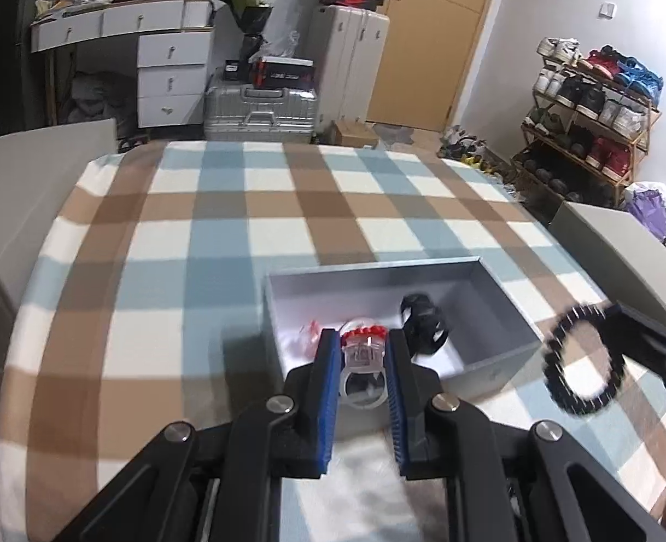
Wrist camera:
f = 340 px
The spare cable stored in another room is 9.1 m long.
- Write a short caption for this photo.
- Gripper at an open box on a checked table
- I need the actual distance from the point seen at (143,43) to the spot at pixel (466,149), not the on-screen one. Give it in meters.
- 1.884 m
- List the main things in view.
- Gripper, open grey box, checked tablecloth, black coiled ring, shoe rack, shoes, drawers, metal case, door
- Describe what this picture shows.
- A gripper with blue-lined jaws holds a small clear item with a red top in front of an open grey box on a checked tablecloth, with a shoe rack and drawers in the background.
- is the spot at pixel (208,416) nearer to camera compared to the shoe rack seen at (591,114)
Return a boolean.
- True
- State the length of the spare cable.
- 9.1 m
